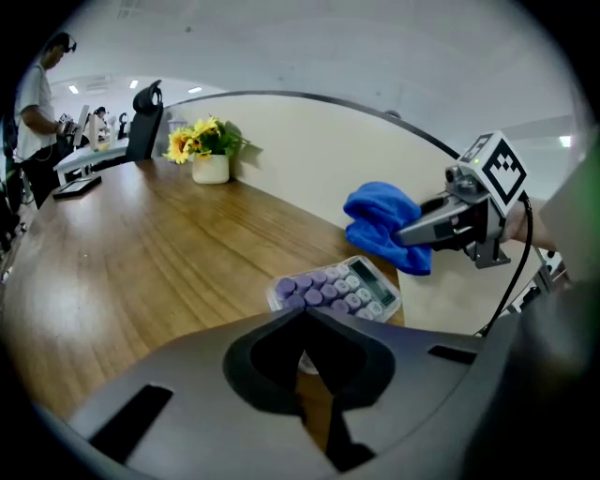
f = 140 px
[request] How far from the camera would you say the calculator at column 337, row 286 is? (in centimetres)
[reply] 15.4 cm.
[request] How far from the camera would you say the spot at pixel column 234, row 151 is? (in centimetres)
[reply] 37.6 cm.
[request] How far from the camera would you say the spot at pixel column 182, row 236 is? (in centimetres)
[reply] 17.0 cm.
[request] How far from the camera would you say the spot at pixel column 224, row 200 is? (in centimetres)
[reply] 28.8 cm.
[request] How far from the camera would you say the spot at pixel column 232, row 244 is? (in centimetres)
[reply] 19.3 cm.
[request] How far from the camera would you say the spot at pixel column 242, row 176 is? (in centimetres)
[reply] 40.4 cm.
